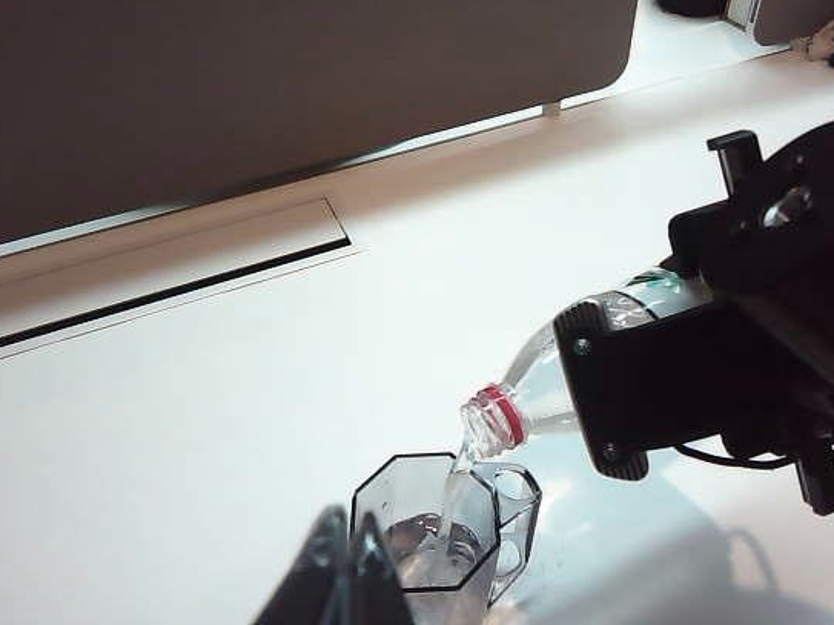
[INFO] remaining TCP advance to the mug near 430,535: 23.1 centimetres
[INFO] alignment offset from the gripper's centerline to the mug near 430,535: Right: 1.4 centimetres, down: 28.1 centimetres
